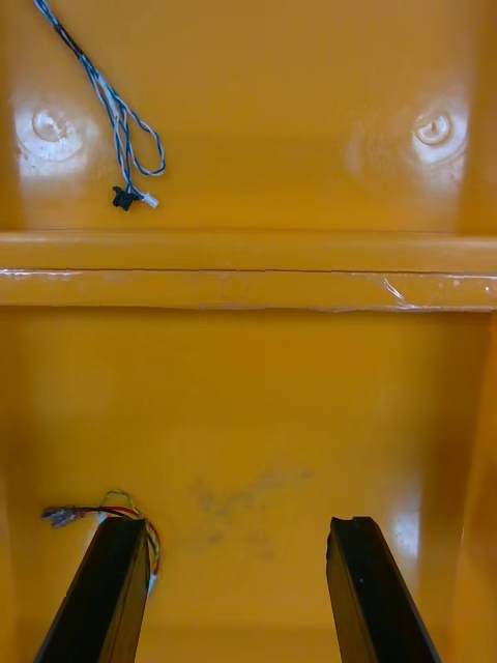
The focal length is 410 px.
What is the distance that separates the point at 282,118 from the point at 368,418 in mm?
181

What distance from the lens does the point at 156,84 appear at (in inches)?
8.48

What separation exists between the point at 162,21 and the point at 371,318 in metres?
0.196

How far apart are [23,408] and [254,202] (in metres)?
0.186

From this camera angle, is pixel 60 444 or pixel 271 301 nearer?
pixel 271 301

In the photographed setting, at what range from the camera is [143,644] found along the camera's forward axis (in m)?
0.283

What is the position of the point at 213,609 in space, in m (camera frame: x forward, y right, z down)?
(0.277, -0.018, 0.191)

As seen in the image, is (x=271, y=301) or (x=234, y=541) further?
(x=234, y=541)

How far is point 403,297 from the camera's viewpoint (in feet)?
0.568

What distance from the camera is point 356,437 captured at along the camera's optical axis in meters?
0.255

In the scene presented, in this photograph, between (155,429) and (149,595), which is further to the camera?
(149,595)

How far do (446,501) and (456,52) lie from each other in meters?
0.264

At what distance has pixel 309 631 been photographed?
0.922 ft

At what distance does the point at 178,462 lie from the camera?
0.257 metres

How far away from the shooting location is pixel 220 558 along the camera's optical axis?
27.0 cm

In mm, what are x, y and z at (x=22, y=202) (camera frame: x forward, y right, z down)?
(228, -122, -72)

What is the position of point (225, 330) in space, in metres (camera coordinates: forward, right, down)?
(0.241, -0.008, 0.000)

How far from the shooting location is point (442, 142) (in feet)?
0.730

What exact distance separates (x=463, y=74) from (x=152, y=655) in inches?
16.26

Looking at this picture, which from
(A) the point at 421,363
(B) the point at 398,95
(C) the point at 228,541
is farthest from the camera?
(C) the point at 228,541

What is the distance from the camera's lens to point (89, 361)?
24.4cm

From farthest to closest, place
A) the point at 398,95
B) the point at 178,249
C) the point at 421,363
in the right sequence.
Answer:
the point at 421,363 → the point at 398,95 → the point at 178,249

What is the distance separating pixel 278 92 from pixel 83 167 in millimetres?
113
